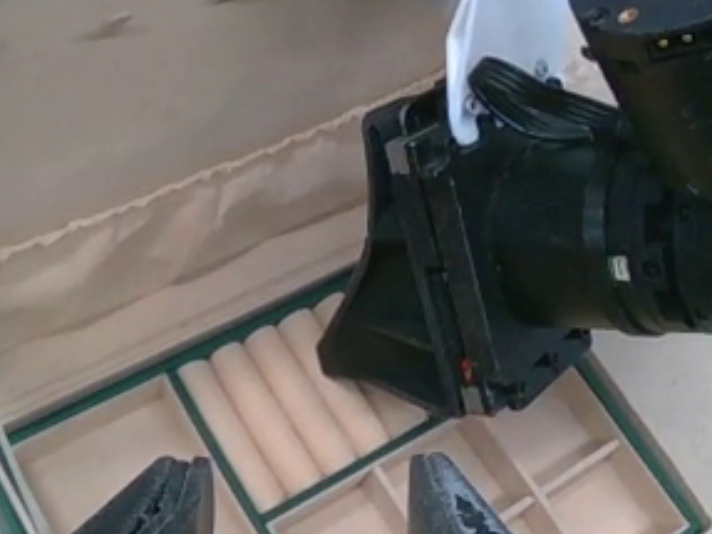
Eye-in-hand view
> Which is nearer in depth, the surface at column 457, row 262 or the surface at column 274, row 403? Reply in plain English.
Between the surface at column 274, row 403 and the surface at column 457, row 262, the nearer to the camera turns out to be the surface at column 457, row 262.
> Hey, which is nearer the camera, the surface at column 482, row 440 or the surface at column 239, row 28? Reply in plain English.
Comparing the surface at column 482, row 440 with the surface at column 239, row 28, the nearer to the camera is the surface at column 239, row 28.
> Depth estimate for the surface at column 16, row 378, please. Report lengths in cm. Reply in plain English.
The depth of the surface at column 16, row 378 is 36.7cm.
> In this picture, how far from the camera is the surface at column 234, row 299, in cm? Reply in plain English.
Measured from the camera, the surface at column 234, row 299 is 40.3cm away.
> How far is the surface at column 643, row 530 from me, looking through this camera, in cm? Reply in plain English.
The distance from the camera to the surface at column 643, row 530 is 40.9cm.
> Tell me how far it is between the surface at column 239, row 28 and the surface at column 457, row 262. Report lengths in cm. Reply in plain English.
The distance from the surface at column 239, row 28 to the surface at column 457, row 262 is 10.2cm.
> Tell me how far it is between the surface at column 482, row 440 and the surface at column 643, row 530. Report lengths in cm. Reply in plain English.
Between the surface at column 482, row 440 and the surface at column 643, row 530, the distance is 7.2cm.
